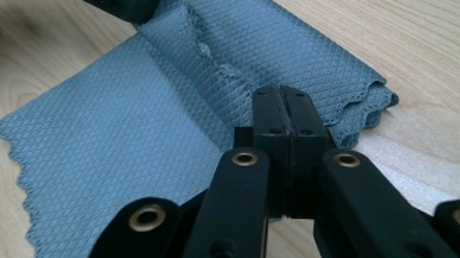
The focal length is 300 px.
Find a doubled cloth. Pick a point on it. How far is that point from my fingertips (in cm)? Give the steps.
Where the fingertips would meet: pixel (277, 119), depth ≈ 11.2 cm
Doubled cloth: pixel (121, 138), depth ≈ 13.8 cm
Forward = object depth - fingertip depth = 13.8 - 11.2 = 2.6 cm
Right of the fingertips ≈ -6.8 cm
Down from the fingertips ≈ 1.0 cm
Distance = √(forward² + right² + down²) = √(2.6² + (-6.8)² + 1.0²) = 7.3 cm
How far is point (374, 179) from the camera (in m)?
0.062
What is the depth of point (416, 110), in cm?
12.7
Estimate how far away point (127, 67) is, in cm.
16.0
